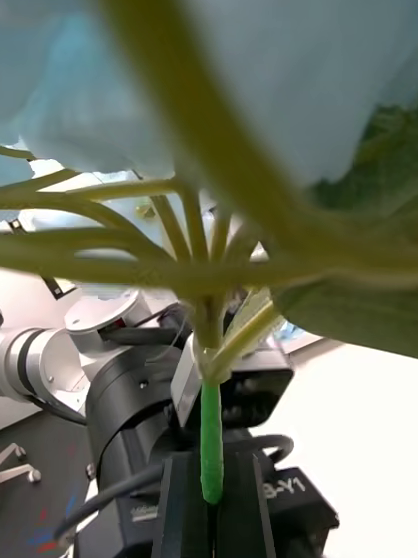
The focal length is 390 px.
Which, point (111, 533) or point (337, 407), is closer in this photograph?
point (111, 533)

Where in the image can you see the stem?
(211, 436)

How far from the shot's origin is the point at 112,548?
147 millimetres

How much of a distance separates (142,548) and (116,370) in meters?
0.123

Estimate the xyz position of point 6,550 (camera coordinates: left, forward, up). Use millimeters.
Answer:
(900, 1753, -1207)

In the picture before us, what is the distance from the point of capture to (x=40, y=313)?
2577 millimetres

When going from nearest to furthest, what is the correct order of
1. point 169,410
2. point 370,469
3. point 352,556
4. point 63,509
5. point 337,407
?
point 169,410 < point 352,556 < point 370,469 < point 337,407 < point 63,509

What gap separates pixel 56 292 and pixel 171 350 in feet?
5.885

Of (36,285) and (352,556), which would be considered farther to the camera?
(36,285)

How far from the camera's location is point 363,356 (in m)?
0.579

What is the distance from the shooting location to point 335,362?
59.8cm

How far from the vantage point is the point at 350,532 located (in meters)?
0.374

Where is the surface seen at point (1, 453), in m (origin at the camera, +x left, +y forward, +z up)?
(1.272, 2.403, -1.070)

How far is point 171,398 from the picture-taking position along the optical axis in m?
0.212

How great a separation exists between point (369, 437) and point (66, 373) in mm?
343

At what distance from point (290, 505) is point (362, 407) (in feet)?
1.214

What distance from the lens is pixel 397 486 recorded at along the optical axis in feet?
1.278

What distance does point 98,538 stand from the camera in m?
0.154
